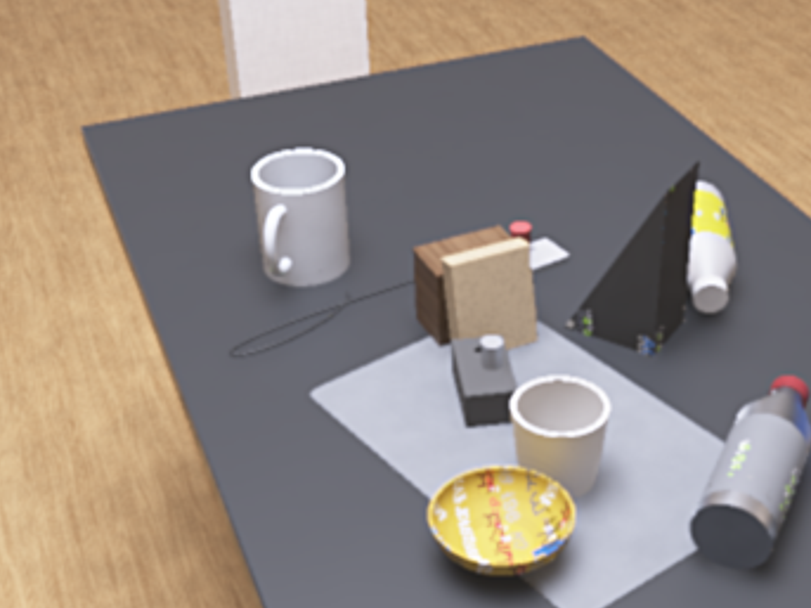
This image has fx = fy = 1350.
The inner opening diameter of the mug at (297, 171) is 7.8 cm.
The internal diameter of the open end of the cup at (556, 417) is 6.7 cm.
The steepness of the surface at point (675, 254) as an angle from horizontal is 90°.
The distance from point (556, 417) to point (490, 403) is 6.1 cm.
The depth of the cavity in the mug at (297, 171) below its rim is 9.6 cm.
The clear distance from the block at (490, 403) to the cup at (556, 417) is 3.8 cm.
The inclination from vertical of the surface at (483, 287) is 12°.
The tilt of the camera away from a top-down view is 57°.
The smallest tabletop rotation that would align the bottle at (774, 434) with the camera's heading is 27°.
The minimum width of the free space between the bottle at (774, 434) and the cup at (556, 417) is 8.2 cm.
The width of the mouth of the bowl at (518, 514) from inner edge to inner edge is 10.0 cm.
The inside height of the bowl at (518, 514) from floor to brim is 3.1 cm.
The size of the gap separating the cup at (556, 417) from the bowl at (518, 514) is 0.6 cm.
